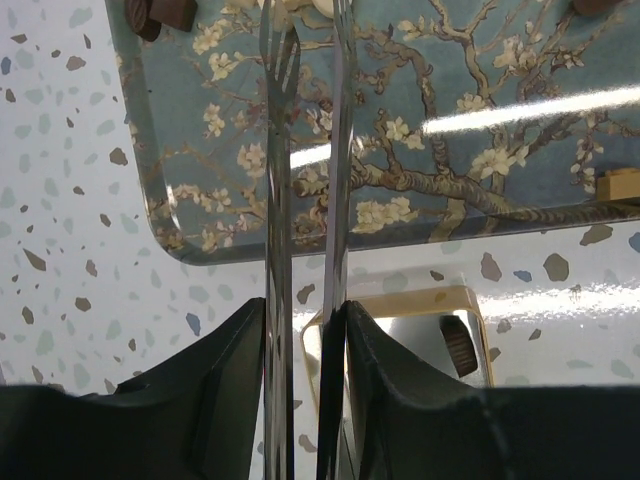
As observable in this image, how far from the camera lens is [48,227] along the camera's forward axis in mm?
369

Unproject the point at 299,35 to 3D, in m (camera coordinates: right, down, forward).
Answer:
(-0.019, -0.144, 0.269)

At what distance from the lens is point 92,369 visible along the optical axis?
38.0cm

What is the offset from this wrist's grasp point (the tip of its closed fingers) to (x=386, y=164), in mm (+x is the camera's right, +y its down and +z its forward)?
(49, -78, 119)

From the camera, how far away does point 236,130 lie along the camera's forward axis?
0.294 meters

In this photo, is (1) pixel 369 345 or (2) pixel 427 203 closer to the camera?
(1) pixel 369 345

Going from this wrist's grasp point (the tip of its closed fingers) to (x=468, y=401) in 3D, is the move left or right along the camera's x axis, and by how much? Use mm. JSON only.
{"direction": "right", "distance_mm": 21}

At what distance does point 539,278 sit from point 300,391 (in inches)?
7.87

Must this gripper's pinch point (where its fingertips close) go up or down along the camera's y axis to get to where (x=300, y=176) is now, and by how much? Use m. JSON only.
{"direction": "up", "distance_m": 0.073}

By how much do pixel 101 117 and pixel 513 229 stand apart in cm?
33.9

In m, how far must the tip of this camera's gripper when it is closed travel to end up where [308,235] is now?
0.148

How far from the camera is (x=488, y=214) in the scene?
10.07 inches

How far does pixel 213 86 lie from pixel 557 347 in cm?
30.9

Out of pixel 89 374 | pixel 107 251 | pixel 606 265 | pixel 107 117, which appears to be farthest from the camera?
pixel 89 374

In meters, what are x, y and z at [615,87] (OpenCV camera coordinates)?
(0.168, -0.091, 0.224)

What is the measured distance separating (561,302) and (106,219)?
370 mm

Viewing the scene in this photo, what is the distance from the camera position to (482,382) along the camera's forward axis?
274 millimetres

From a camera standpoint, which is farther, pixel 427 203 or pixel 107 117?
pixel 107 117

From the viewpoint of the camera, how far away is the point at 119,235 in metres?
0.347

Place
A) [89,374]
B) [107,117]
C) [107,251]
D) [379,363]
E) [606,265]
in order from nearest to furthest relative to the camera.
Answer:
[379,363]
[606,265]
[107,117]
[107,251]
[89,374]

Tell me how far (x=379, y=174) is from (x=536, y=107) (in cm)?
10.4

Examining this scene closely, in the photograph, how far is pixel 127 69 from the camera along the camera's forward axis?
30.2cm

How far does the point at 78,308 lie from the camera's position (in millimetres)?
373

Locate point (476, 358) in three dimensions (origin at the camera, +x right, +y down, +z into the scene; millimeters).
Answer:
(100, 77, 258)

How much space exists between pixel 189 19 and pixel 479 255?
270mm

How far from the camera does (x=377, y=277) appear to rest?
0.942 ft
